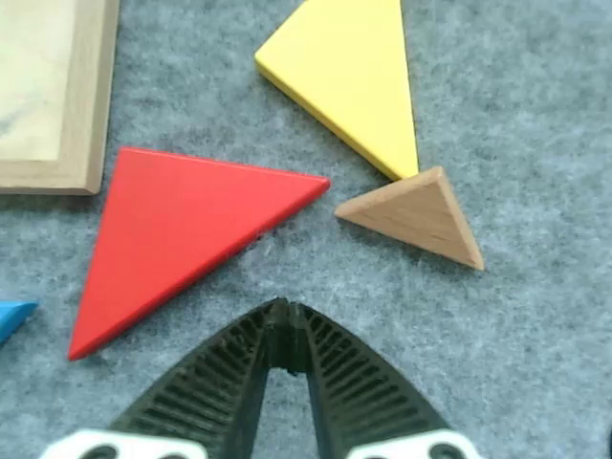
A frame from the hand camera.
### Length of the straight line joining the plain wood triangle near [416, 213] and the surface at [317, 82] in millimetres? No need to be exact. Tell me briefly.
About 51 mm.

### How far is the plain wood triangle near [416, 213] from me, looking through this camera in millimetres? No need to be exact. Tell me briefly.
126 mm from the camera.

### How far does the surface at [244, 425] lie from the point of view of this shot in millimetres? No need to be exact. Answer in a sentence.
It's 88 mm away.

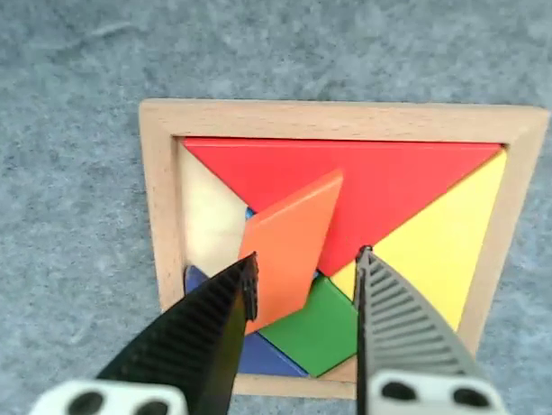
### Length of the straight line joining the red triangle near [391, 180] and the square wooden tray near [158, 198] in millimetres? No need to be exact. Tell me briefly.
About 75 mm.

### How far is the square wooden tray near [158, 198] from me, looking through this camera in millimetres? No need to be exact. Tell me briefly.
132 mm from the camera.

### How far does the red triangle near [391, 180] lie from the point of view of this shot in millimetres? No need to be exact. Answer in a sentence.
It's 127 mm away.

